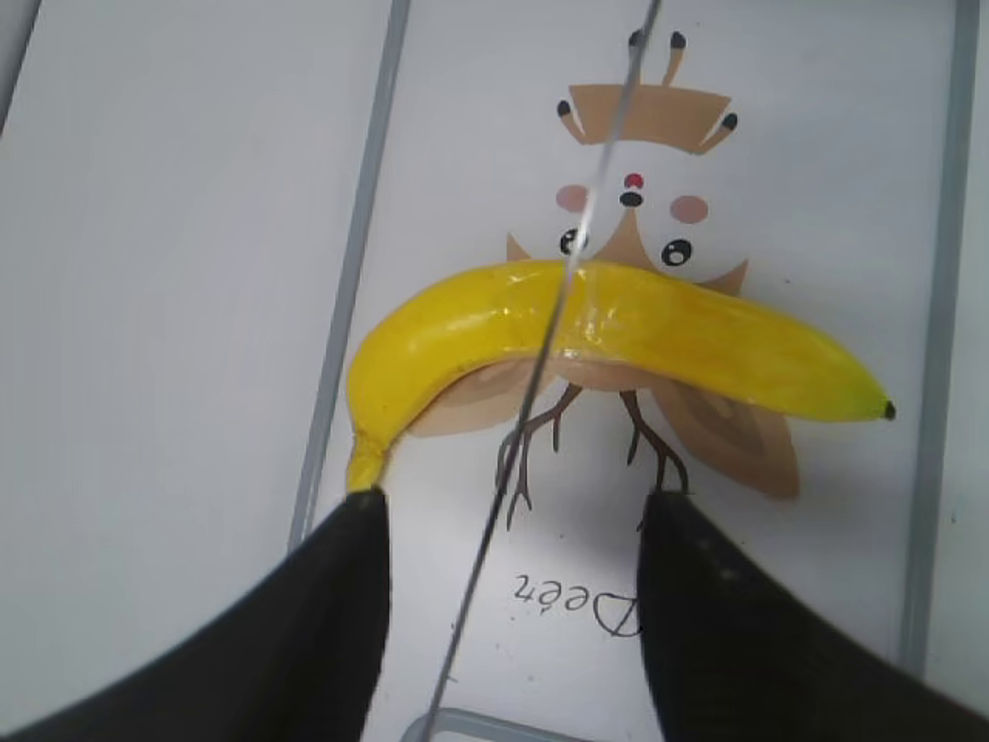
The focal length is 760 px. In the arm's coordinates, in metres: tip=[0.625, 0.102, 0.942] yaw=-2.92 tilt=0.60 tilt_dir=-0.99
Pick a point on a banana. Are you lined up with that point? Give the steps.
Banana: at (665, 325)
Spot straight below the gripper: (608, 525)
Offset right in the picture ≈ 0.023 m
Offset up in the picture ≈ 0.064 m
Picture right, in the arm's axes = (cos(yaw), sin(yaw)) = (cos(-2.92), sin(-2.92)) = (-0.976, -0.220)
Picture up, in the arm's axes = (-sin(yaw), cos(yaw)) = (0.220, -0.976)
Move = offset right × picture right + offset up × picture up = 0.023 × (-0.976, -0.220) + 0.064 × (0.220, -0.976) = (-0.008, -0.068) m
Goal = tip + move = (0.625, 0.102) + (-0.008, -0.068) = (0.617, 0.034) m
Length of the move = √((-0.008)² + (-0.068)²) = 0.068 m
Lined up (within 0.02 m)? 0.068 ≥ 0.02, so no
